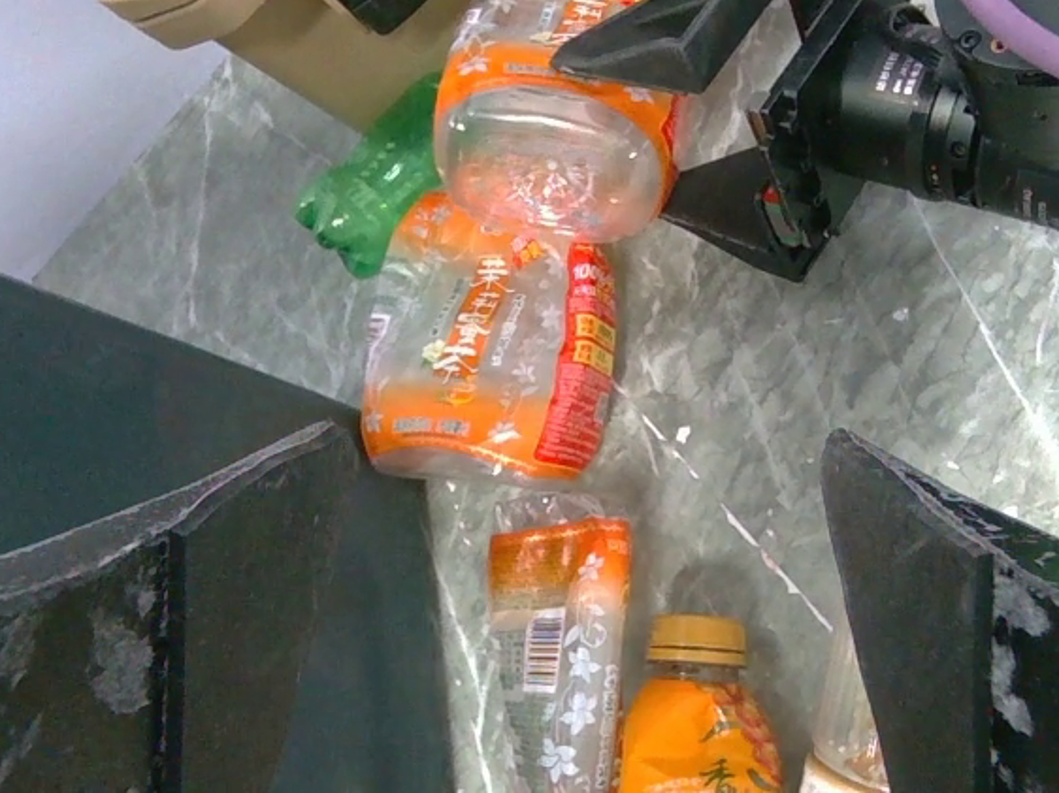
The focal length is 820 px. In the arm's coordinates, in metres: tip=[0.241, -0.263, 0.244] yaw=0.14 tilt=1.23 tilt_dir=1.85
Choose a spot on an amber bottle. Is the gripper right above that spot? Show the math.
Amber bottle: at (696, 720)
Going straight down, the gripper lands at: (789, 542)
Error right in the picture ≈ -0.032 m
Error up in the picture ≈ -0.068 m
Picture right, in the arm's axes = (cos(yaw), sin(yaw)) = (cos(0.14), sin(0.14)) = (0.990, 0.140)
Picture up, in the arm's axes = (-sin(yaw), cos(yaw)) = (-0.140, 0.990)
Move = error right · picture right + error up · picture up = -0.032 · (0.990, 0.140) + (-0.068) · (-0.140, 0.990) = (-0.022, -0.072) m
New position = tip + move = (0.241, -0.263) + (-0.022, -0.072) = (0.219, -0.335) m
Distance to move = √((-0.022)² + (-0.072)²) = 0.075 m
Lined up (within 0.02 m)? 0.075 ≥ 0.02, so no
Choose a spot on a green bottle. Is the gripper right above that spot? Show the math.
Green bottle: at (368, 191)
Going straight down, the gripper lands at: (789, 542)
Error right in the picture ≈ -0.198 m
Error up in the picture ≈ 0.177 m
Picture right, in the arm's axes = (cos(yaw), sin(yaw)) = (cos(0.14), sin(0.14)) = (0.990, 0.140)
Picture up, in the arm's axes = (-sin(yaw), cos(yaw)) = (-0.140, 0.990)
Move = error right · picture right + error up · picture up = -0.198 · (0.990, 0.140) + 0.177 · (-0.140, 0.990) = (-0.221, 0.148) m
New position = tip + move = (0.241, -0.263) + (-0.221, 0.148) = (0.020, -0.115) m
Distance to move = √((-0.221)² + 0.148²) = 0.266 m
Lined up (within 0.02 m)? 0.266 ≥ 0.02, so no
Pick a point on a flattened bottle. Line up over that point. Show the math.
Flattened bottle: at (554, 643)
Going straight down, the gripper lands at: (789, 542)
Error right in the picture ≈ -0.089 m
Error up in the picture ≈ -0.042 m
Picture right, in the arm's axes = (cos(yaw), sin(yaw)) = (cos(0.14), sin(0.14)) = (0.990, 0.140)
Picture up, in the arm's axes = (-sin(yaw), cos(yaw)) = (-0.140, 0.990)
Move = error right · picture right + error up · picture up = -0.089 · (0.990, 0.140) + (-0.042) · (-0.140, 0.990) = (-0.082, -0.054) m
New position = tip + move = (0.241, -0.263) + (-0.082, -0.054) = (0.159, -0.317) m
Distance to move = √((-0.082)² + (-0.054)²) = 0.098 m
Already lined up (within 0.02 m)? 0.098 ≥ 0.02, so no
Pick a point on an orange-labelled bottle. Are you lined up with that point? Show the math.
Orange-labelled bottle: at (490, 360)
Going straight down, the gripper lands at: (789, 542)
Error right in the picture ≈ -0.122 m
Error up in the picture ≈ 0.079 m
Picture right, in the arm's axes = (cos(yaw), sin(yaw)) = (cos(0.14), sin(0.14)) = (0.990, 0.140)
Picture up, in the arm's axes = (-sin(yaw), cos(yaw)) = (-0.140, 0.990)
Move = error right · picture right + error up · picture up = -0.122 · (0.990, 0.140) + 0.079 · (-0.140, 0.990) = (-0.132, 0.061) m
New position = tip + move = (0.241, -0.263) + (-0.132, 0.061) = (0.109, -0.202) m
Distance to move = √((-0.132)² + 0.061²) = 0.145 m
Lined up (within 0.02 m)? 0.145 ≥ 0.02, so no
